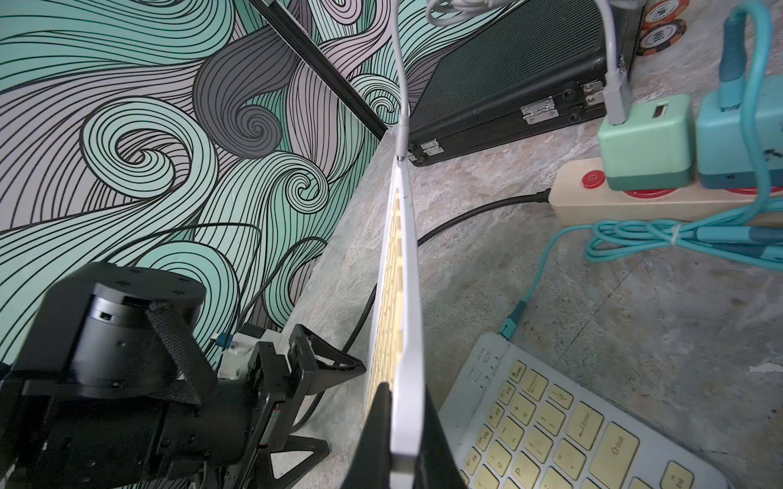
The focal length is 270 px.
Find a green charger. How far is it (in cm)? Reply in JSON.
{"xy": [648, 146], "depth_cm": 16.1}
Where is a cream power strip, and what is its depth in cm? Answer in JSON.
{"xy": [583, 199], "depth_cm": 21.9}
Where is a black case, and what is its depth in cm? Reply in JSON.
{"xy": [536, 55], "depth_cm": 30.3}
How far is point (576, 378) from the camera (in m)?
0.186
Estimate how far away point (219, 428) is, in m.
0.196
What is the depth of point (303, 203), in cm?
63.3
